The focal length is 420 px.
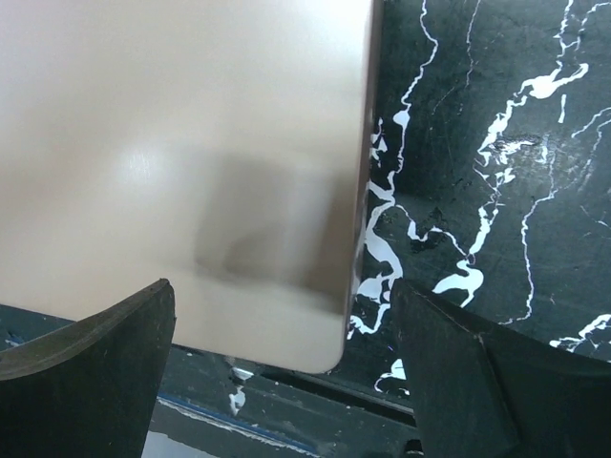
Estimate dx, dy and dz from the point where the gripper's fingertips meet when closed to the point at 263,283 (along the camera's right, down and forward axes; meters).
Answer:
(-0.008, 0.000, 0.009)

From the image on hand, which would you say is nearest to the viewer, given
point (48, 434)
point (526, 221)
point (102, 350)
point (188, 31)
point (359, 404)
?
point (48, 434)

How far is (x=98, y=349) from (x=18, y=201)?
12.4cm

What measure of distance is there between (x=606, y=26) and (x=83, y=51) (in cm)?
19.0

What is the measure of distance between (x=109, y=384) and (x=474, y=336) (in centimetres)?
8.2

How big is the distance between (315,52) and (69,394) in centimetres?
10.6

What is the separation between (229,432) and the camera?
0.343 meters

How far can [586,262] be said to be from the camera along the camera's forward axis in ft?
0.651

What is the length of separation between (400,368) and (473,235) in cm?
10.2

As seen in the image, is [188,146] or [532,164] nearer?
[188,146]

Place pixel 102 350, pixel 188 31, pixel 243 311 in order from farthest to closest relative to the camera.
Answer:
pixel 243 311 > pixel 188 31 > pixel 102 350

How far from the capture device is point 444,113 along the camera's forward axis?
18.5 centimetres

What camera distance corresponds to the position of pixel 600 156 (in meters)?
0.177

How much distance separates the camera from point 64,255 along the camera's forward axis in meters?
0.179

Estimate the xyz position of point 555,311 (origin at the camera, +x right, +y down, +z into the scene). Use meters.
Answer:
(0.127, 0.042, 0.214)

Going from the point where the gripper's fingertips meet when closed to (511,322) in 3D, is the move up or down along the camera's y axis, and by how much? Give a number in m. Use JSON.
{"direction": "down", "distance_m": 0.029}

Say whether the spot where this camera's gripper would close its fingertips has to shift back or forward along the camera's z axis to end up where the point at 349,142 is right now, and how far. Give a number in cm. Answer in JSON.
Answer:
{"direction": "back", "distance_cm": 2.0}

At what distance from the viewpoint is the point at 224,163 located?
142 mm

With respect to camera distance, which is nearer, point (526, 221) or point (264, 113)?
point (264, 113)

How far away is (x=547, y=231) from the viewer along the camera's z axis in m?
0.197

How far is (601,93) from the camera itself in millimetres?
166

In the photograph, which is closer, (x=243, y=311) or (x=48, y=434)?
(x=48, y=434)

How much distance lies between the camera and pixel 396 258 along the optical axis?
0.225 m

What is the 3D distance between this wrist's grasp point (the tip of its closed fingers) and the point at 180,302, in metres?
0.051

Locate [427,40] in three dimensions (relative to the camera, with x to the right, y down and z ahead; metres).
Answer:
(0.050, -0.078, 0.174)

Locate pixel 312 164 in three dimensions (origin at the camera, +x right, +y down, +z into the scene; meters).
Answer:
(0.002, -0.021, 0.134)

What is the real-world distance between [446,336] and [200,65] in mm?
108
